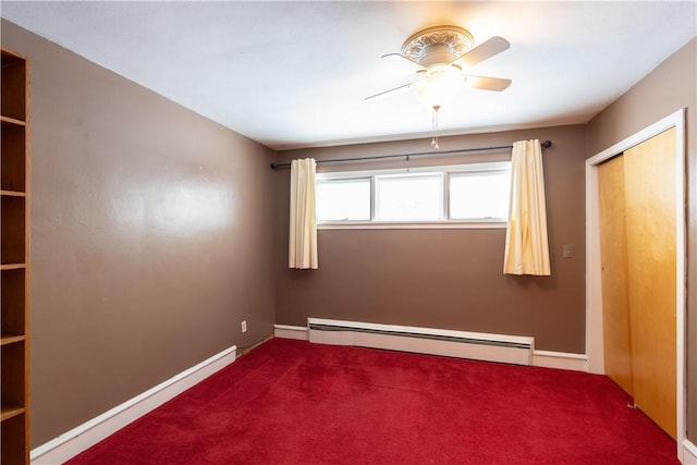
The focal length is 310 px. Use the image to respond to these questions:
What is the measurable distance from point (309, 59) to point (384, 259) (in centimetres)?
221

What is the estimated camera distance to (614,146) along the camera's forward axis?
2.46 meters

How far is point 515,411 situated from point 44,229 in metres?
3.18

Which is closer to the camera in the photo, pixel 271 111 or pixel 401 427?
pixel 401 427

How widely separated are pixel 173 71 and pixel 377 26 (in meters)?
1.36

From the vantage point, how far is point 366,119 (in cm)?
289

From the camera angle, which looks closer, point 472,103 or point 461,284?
point 472,103

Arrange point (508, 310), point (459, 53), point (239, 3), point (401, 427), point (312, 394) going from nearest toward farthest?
point (239, 3) < point (459, 53) < point (401, 427) < point (312, 394) < point (508, 310)

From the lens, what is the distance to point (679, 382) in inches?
70.6

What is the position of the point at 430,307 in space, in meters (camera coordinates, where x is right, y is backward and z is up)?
(0.88, -3.36, -0.81)

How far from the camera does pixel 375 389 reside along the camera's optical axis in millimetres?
2578

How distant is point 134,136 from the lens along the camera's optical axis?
86.4 inches

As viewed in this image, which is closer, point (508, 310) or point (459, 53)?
point (459, 53)

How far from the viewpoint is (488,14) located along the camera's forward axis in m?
1.49

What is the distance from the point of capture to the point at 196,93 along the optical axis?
2352mm

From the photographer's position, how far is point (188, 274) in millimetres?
2627

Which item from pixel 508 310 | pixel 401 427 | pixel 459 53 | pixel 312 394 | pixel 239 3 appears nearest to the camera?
pixel 239 3

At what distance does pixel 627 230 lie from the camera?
239 centimetres

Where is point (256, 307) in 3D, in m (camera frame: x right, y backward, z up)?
(-1.04, -3.54, -0.85)

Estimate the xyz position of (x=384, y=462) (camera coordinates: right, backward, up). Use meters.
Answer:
(0.20, -1.75, -1.29)

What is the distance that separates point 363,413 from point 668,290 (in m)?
2.11

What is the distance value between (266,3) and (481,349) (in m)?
3.29

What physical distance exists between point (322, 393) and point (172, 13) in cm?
262
